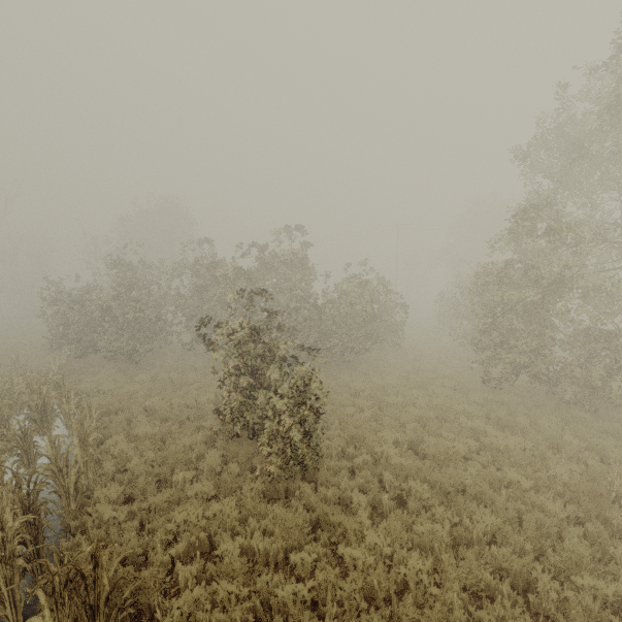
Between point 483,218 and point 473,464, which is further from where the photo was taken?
point 483,218

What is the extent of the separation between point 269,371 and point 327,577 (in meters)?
4.31

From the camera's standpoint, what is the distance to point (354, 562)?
544cm

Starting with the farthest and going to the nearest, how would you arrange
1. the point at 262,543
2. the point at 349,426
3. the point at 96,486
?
1. the point at 349,426
2. the point at 96,486
3. the point at 262,543

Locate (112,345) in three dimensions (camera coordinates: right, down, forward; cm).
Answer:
(-1027, 178, 1723)

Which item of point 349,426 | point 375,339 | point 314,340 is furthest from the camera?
point 375,339

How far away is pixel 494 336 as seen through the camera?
41.8 feet

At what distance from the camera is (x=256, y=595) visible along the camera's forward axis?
16.4 ft

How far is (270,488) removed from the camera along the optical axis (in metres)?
7.51

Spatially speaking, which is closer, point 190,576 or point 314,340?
point 190,576

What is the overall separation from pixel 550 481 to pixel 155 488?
29.1 feet

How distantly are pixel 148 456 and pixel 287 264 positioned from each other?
11.4 m

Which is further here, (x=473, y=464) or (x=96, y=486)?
(x=473, y=464)

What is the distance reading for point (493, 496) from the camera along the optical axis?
6836 millimetres

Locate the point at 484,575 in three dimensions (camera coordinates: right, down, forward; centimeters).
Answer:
(277, 422, 533)

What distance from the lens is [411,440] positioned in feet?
32.4

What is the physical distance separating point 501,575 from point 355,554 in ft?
8.36

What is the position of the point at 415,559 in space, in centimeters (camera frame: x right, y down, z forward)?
(164, 391, 524)

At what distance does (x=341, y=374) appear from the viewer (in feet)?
52.3

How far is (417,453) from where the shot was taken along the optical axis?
9.49 meters

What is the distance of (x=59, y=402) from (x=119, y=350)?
23.8 ft

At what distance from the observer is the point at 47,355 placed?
20.1 metres

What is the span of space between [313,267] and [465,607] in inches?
605
